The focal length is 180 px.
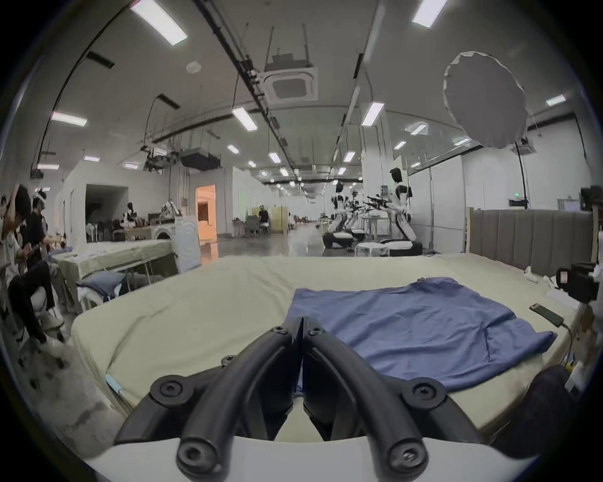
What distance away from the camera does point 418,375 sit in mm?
200

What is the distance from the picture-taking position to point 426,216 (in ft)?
10.683

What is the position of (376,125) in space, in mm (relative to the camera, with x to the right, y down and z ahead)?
(2863, -4482, 5514)

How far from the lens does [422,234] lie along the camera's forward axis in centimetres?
350.4

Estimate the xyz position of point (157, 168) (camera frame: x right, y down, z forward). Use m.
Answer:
(-6.232, -3.169, 5.606)

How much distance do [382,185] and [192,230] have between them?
237.38 inches

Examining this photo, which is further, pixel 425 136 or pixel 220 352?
pixel 425 136

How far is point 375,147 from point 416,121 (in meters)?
3.000

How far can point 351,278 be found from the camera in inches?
29.00

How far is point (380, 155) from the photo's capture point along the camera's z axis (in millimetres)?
5710

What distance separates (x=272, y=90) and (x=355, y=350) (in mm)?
3943

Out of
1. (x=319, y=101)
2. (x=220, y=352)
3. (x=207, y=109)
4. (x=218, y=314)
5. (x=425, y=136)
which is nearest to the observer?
(x=220, y=352)

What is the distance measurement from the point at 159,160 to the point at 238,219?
14.079 feet

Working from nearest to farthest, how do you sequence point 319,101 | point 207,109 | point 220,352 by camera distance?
point 220,352
point 207,109
point 319,101

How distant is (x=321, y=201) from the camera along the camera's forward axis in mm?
8417

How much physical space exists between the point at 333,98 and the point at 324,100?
35.3cm

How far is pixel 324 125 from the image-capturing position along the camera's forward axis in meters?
6.852

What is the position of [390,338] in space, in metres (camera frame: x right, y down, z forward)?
(0.189, 0.206, 0.315)

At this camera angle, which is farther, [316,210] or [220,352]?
[316,210]

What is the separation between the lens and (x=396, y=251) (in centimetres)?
248.9

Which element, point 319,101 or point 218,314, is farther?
point 319,101

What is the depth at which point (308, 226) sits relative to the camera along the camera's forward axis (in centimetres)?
827.7

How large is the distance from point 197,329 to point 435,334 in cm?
56.3
